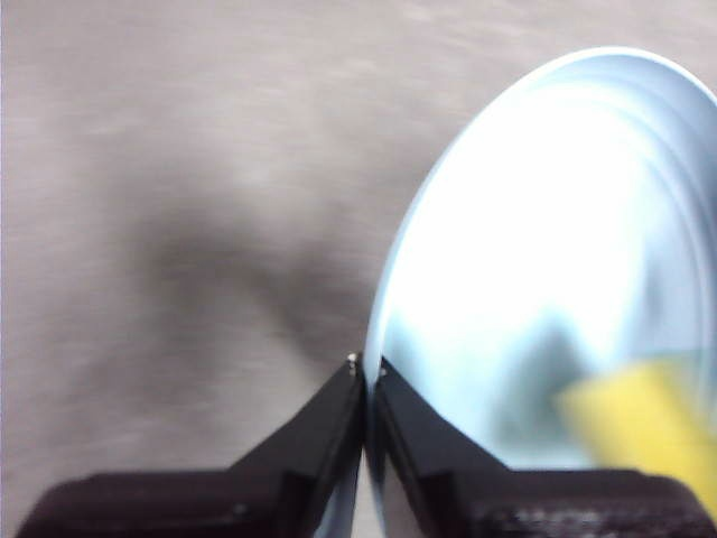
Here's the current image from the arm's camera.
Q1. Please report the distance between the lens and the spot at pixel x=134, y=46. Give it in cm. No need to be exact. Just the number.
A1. 35

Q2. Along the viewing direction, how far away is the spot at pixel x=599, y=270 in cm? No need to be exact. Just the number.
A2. 19

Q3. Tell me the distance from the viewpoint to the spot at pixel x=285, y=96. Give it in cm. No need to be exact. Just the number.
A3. 36

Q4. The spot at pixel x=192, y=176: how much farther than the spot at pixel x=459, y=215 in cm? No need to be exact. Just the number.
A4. 17

